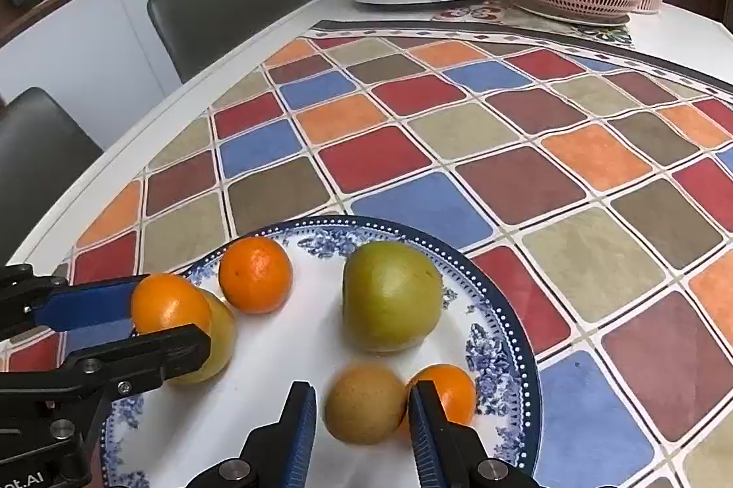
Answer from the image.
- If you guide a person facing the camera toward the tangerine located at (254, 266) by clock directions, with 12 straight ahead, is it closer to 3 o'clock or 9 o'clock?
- 3 o'clock.
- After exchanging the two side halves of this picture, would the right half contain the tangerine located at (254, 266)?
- Yes.
